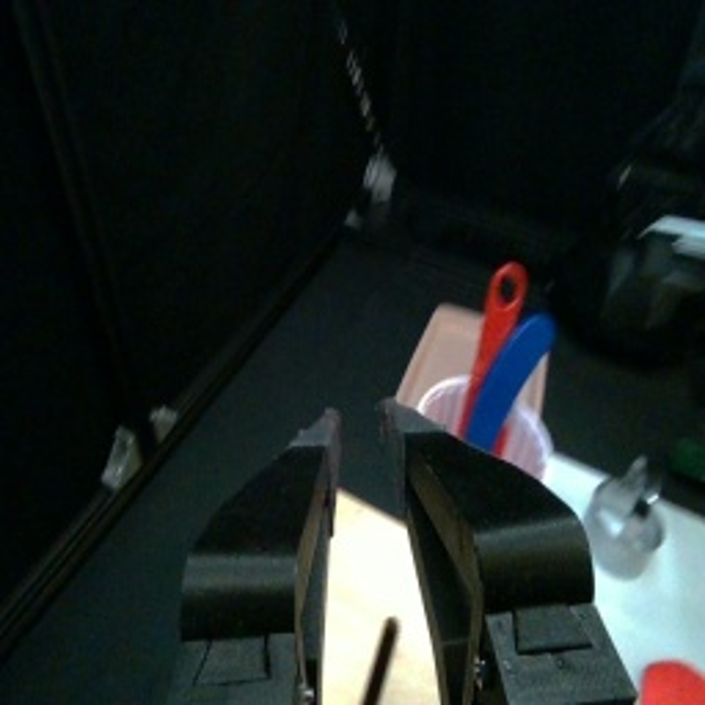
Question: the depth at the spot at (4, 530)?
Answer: about 32 centimetres

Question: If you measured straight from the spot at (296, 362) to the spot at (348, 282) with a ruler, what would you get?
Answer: about 15 centimetres

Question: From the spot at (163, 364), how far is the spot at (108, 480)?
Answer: about 9 centimetres

